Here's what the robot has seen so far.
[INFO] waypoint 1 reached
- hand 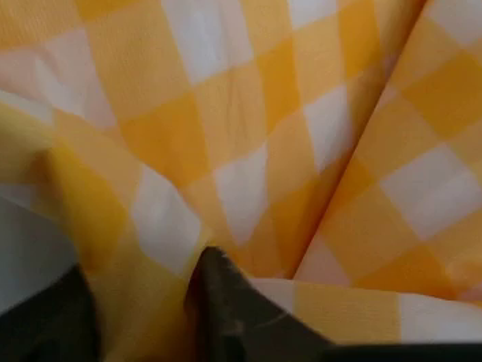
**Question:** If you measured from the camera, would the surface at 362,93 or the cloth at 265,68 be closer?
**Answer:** the cloth at 265,68

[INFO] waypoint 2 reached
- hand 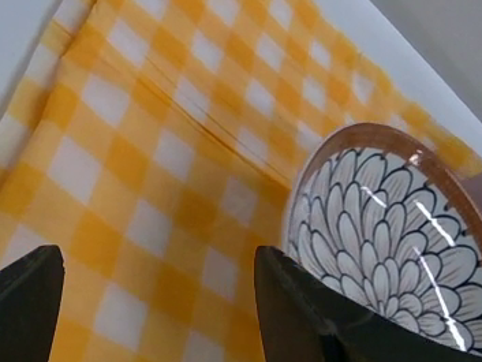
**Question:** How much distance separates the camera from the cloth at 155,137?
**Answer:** 295 millimeters

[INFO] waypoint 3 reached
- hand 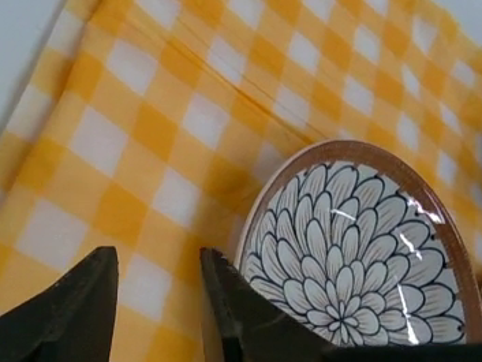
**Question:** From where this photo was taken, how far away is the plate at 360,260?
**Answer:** 347 millimeters

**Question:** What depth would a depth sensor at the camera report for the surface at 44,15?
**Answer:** 259 millimeters

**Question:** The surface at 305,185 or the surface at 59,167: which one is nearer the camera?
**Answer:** the surface at 59,167

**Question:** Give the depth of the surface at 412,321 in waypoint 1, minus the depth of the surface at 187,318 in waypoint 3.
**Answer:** -111 millimeters

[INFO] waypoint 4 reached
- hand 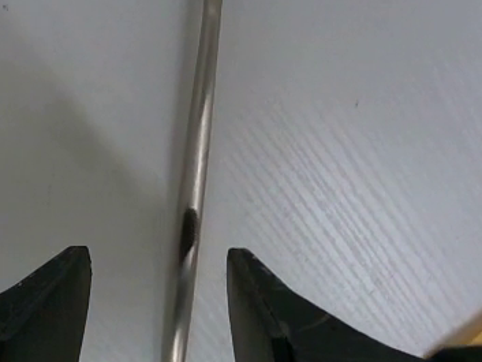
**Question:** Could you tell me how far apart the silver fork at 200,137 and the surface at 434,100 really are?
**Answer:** 81 millimeters

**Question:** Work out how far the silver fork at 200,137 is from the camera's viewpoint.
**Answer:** 174 millimeters

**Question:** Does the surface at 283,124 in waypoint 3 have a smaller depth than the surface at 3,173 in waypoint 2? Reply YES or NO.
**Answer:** NO

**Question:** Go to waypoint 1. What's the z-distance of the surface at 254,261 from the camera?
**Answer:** 176 millimeters

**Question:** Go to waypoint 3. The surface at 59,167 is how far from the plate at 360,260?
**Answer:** 202 millimeters

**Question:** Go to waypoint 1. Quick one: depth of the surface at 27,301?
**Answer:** 96 millimeters

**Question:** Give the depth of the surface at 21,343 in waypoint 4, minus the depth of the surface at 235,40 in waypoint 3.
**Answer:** -248 millimeters

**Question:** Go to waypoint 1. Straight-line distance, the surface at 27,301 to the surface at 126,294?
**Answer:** 23 millimeters

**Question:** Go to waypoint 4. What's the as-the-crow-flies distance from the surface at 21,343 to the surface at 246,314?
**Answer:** 49 millimeters

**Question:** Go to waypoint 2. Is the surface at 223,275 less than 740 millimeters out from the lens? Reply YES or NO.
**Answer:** YES

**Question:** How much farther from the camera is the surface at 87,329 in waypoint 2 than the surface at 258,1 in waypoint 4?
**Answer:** 54 millimeters

